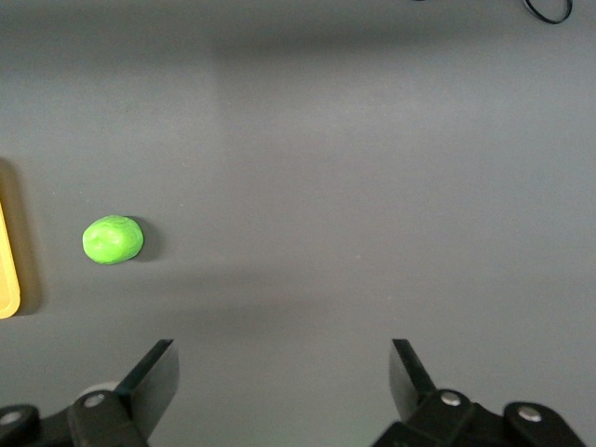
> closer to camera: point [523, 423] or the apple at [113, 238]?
Point [523, 423]
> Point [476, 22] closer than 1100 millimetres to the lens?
Yes
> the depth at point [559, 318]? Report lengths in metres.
0.591 metres
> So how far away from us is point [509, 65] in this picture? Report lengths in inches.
20.8 inches
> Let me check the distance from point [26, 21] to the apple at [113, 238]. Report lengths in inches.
13.8 inches
